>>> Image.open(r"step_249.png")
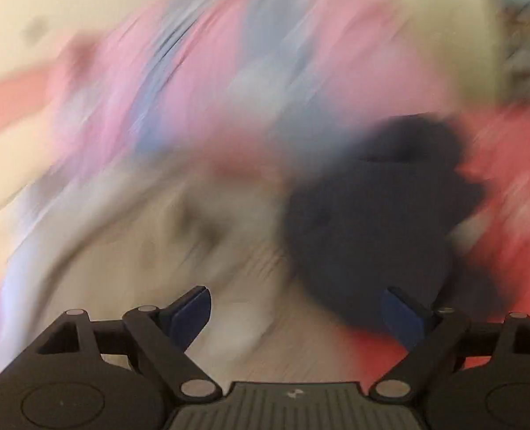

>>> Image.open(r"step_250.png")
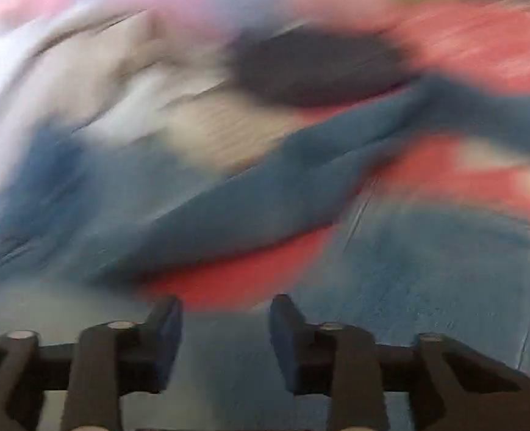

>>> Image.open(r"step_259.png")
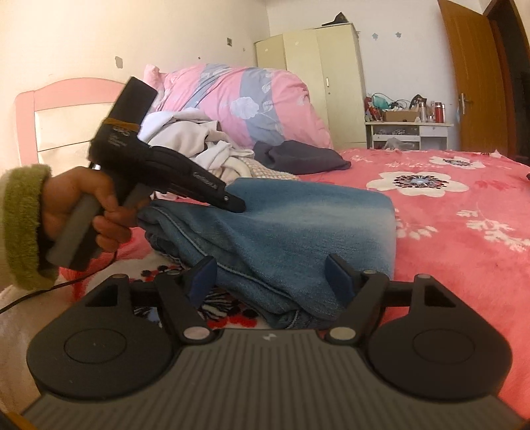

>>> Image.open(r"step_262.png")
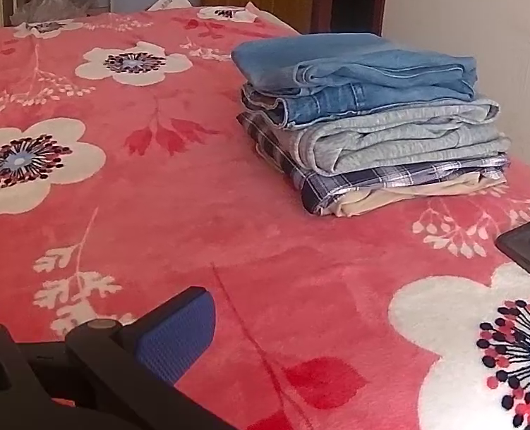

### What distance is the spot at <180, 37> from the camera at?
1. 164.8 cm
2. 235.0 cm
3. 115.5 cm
3.

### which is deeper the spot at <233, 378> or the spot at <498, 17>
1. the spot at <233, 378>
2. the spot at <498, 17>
2.

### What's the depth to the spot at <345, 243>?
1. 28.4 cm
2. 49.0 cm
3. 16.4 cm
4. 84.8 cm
2.

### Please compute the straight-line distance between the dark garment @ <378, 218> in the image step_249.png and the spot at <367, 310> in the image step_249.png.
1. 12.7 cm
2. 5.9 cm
1.

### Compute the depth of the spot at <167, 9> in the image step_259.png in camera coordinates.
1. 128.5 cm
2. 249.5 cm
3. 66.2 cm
1.

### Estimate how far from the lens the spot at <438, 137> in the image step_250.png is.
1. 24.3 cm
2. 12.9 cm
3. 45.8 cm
3.

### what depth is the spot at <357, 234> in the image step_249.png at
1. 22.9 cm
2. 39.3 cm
2.

